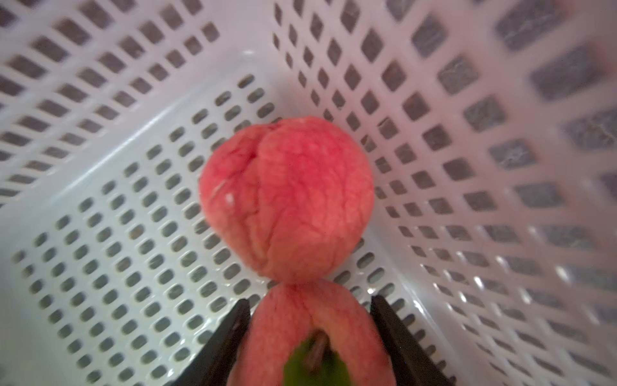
Need depth of the point at 135,227 from the camera. I need it in inches. A rough figure will do.
5in

How far does the camera sit from the point at 439,124? I need it in inches. A rough figure will do.
2in

Straight-line distance, the point at 66,322 to the point at 419,66? I need it in inches. A rough figure will do.
8in

Camera distance of the point at 292,79? I need it in inches. A rough figure will do.
4in

What's the camera depth reading for the point at 398,309? I need it in inches. A rough figure will do.
4in

Is the distance from the camera to the point at 66,322 smaller than the distance from the camera to the point at 419,66?
no

